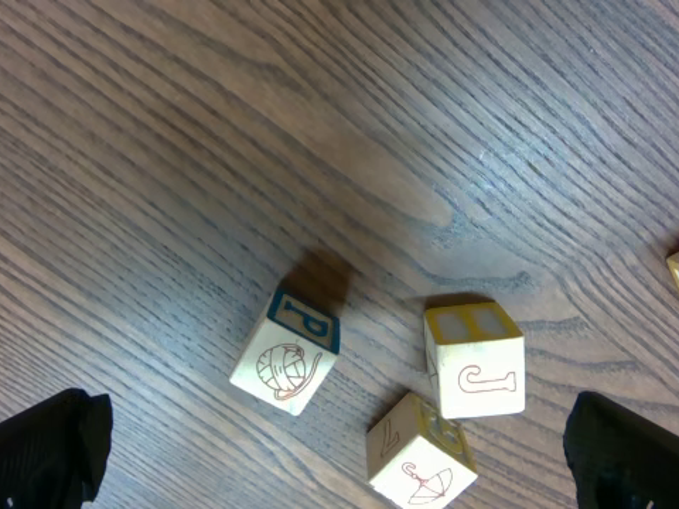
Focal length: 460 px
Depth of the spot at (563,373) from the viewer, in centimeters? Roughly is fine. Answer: Roughly 20cm.
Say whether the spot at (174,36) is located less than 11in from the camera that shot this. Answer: yes
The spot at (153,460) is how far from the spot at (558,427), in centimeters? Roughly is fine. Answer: My estimate is 19cm.
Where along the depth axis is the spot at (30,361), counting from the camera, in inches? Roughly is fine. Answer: That's 8in.
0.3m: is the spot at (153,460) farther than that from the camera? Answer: no
